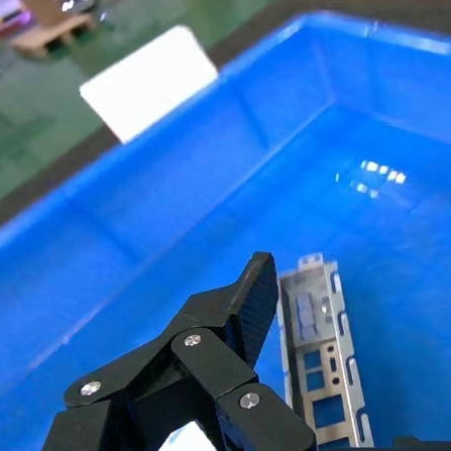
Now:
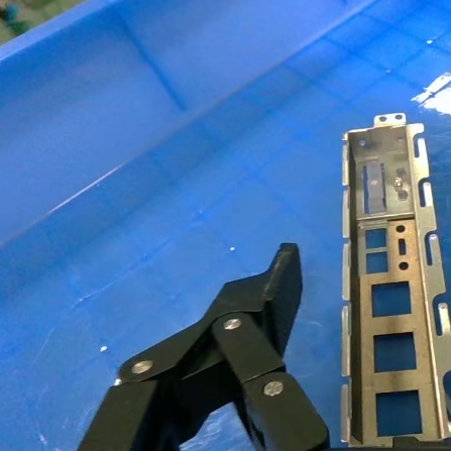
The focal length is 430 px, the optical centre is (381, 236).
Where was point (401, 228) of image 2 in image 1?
[331, 348]
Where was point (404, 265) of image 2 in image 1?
[336, 381]
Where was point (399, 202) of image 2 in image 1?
[326, 326]
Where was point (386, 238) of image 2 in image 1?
[320, 358]
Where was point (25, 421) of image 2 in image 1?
out of view
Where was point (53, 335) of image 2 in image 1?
out of view
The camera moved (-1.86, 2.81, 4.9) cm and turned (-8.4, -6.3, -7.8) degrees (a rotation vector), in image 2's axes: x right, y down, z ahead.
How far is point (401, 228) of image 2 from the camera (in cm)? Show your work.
Same point in image 1: (331, 348)
Lens distortion: small
With the camera's turn undone = (331, 348) rotated by (8.4, 6.3, 7.8) degrees = (369, 278)
Shift in y = 278 - 228 = 50 px
Pixels from centre = 278 - 236 = 42 px
Depth = (focal length * move down - pixels from centre * move ahead) / shift = (430 * 2.81 - 42 * 4.9) / 50 = (1208.3 - 205.8) / 50 = 1002.5 / 50 = 20.1 cm
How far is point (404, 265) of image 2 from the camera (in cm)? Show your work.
Same point in image 1: (336, 381)
Lens distortion: small
With the camera's turn undone = (336, 381) rotated by (8.4, 6.3, 7.8) degrees = (370, 309)
Shift in y = 309 - 265 = 44 px
Pixels from centre = 309 - 236 = 73 px
Depth = (focal length * move down - pixels from centre * move ahead) / shift = (430 * 2.81 - 73 * 4.9) / 44 = (1208.3 - 357.7) / 44 = 850.6 / 44 = 19.3 cm
